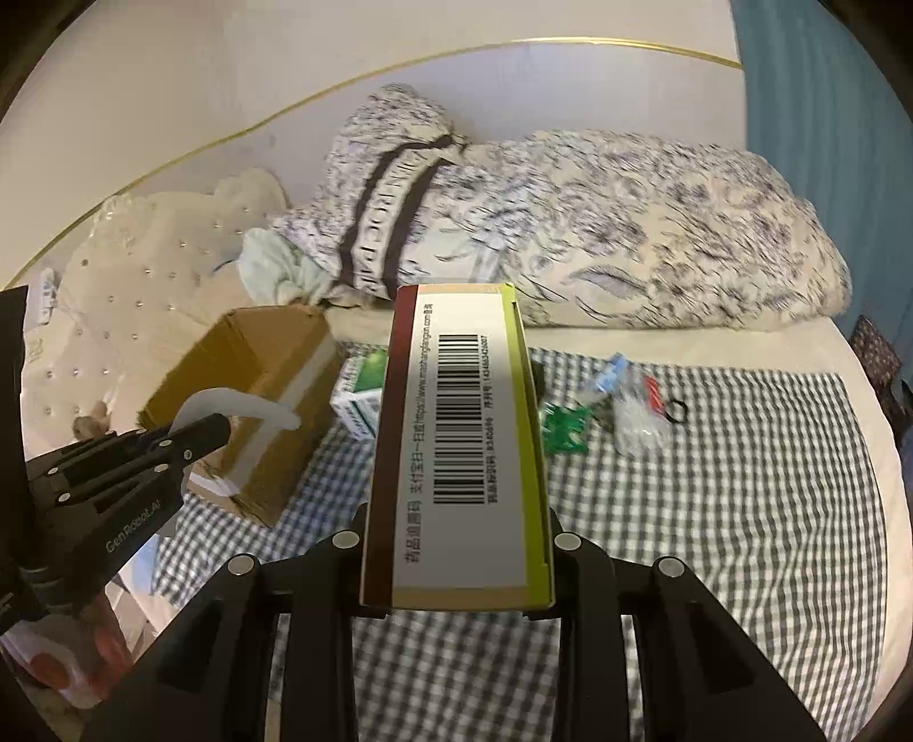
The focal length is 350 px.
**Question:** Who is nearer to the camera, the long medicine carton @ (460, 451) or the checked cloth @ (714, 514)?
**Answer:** the long medicine carton

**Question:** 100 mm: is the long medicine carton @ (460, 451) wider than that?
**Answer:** no

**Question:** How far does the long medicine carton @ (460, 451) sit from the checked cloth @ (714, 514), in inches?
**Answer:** 14 in

